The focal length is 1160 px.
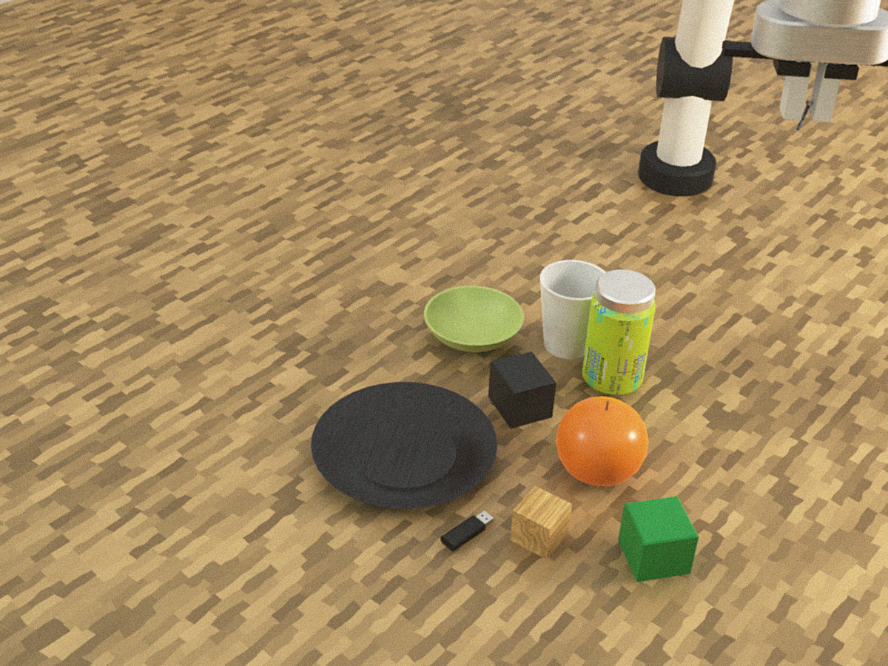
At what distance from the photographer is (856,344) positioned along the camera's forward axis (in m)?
1.245

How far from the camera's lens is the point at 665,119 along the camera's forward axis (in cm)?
145.7

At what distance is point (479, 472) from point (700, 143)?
62.3cm

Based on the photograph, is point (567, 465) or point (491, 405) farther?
point (491, 405)

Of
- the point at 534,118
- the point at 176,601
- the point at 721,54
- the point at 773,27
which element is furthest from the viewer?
the point at 534,118

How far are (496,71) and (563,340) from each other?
0.704m

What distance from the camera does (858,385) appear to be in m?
1.189

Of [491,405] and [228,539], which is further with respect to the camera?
[491,405]

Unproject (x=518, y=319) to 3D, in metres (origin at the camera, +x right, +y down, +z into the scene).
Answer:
(0.079, -0.014, 1.227)

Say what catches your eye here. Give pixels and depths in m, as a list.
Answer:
- cube [540,522]: 0.975 m
- bowl [473,318]: 1.256 m

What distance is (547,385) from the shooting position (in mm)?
1105

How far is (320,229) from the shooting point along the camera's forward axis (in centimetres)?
139.7

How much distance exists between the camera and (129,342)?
3.979 ft

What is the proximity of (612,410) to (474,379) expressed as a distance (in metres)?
0.191

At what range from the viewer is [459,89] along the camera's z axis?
5.618 feet

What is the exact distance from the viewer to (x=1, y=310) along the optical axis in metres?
1.251

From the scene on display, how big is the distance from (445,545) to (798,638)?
0.298 metres

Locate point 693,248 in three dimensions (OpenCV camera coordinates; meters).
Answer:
(0.299, -0.101, 1.387)
